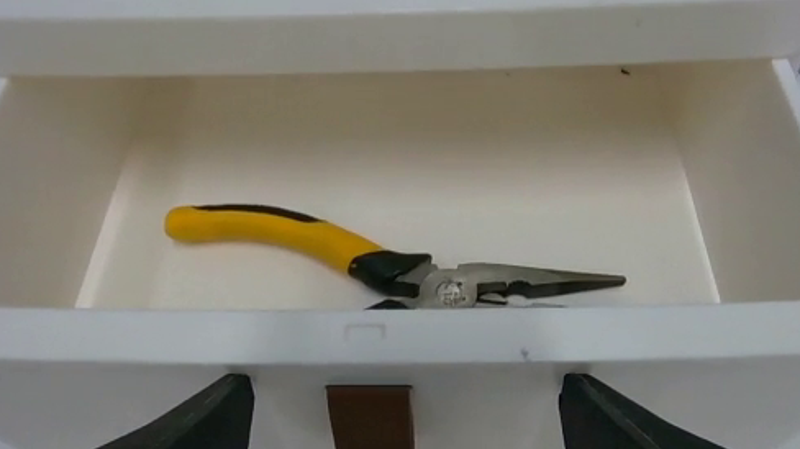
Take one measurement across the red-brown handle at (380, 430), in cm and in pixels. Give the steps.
Real span ≈ 2.1 cm
Edge pixels: (331, 430), (413, 430)
Apparent span = 413 − 331 = 82 px
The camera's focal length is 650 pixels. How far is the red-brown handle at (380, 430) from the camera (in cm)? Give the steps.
Distance from the camera = focal length × real span / apparent span = 650 × 2.1 / 82 = 16.6 cm
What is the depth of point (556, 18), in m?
0.18
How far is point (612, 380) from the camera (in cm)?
15.4
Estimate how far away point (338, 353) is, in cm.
14.6
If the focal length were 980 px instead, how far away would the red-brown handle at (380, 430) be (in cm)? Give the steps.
Distance from the camera = focal length × real span / apparent span = 980 × 2.1 / 82 = 25.1 cm
